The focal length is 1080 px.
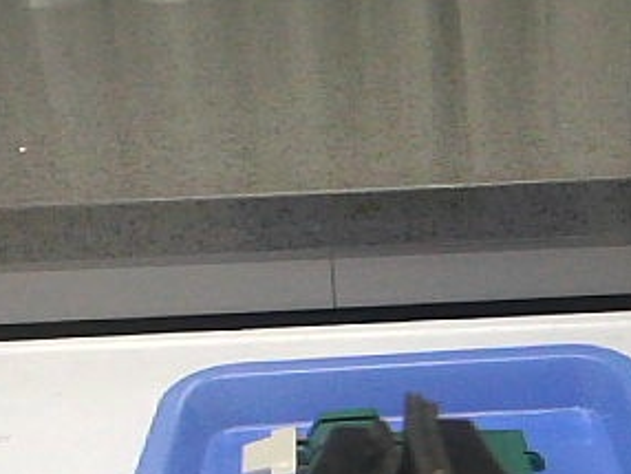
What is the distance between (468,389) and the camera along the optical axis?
1.966 ft

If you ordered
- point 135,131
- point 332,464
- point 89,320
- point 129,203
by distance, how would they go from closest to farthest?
point 332,464, point 129,203, point 89,320, point 135,131

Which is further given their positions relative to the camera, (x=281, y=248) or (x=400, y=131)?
(x=400, y=131)

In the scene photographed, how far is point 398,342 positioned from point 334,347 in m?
0.041

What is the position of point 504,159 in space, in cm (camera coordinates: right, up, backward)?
(12.4, 5.1, -70.6)

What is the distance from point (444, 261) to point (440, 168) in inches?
2.40

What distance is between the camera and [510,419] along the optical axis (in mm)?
591

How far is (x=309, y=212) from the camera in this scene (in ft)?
2.245

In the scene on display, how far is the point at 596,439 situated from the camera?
0.565 meters

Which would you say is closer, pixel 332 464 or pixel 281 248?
pixel 332 464

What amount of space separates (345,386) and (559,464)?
125mm

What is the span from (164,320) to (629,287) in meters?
0.308

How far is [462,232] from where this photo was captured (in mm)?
684

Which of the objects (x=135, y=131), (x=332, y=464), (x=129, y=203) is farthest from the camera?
(x=135, y=131)

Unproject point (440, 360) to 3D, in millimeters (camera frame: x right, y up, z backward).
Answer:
(70, -69, -602)

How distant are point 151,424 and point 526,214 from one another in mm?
265

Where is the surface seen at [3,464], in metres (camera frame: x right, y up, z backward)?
(-0.168, -0.123, -0.603)

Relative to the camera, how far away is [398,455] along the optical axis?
109mm

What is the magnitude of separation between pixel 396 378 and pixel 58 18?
779mm

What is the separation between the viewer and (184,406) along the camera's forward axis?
58.7 centimetres

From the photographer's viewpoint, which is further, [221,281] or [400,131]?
[400,131]

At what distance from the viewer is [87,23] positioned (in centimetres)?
121.0

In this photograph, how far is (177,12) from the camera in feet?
4.035
